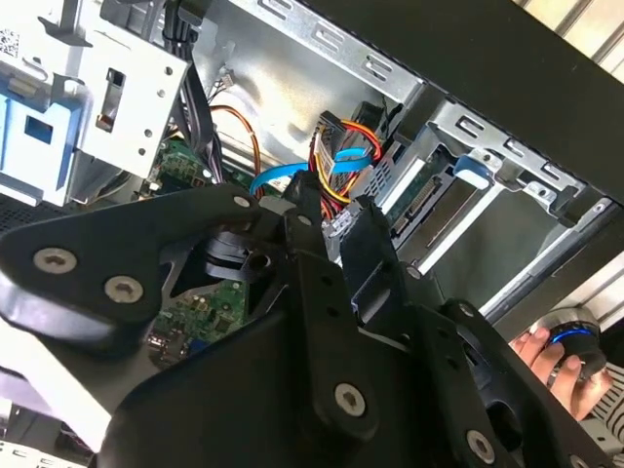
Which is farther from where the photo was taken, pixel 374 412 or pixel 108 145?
pixel 108 145

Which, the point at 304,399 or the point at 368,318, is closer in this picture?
the point at 304,399

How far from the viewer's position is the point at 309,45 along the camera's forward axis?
0.478 ft

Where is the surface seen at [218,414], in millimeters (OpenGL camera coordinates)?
(-14, -28, -58)

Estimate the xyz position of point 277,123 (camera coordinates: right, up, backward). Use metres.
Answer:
(-0.028, 0.093, -0.332)

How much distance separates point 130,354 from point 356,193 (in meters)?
0.212

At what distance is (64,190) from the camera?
0.190 m

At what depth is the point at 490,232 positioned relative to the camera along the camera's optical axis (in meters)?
0.272

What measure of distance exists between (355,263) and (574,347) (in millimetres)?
399

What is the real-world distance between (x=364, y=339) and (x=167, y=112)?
0.441ft

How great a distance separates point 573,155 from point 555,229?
63 millimetres

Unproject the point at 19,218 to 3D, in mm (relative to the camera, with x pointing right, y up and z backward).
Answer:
(-232, 11, -305)

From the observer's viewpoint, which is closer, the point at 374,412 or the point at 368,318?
the point at 374,412

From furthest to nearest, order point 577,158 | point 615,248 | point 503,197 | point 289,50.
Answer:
point 289,50 > point 503,197 > point 615,248 > point 577,158

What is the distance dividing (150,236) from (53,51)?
0.120m

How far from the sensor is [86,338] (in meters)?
0.062

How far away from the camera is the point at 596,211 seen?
18.1 cm

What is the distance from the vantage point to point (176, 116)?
226mm

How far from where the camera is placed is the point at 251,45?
0.300m

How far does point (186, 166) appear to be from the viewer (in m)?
0.338

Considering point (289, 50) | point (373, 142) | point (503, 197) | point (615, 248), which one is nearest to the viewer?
point (615, 248)

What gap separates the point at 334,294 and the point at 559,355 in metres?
0.437

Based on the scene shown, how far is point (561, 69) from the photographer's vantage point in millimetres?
142
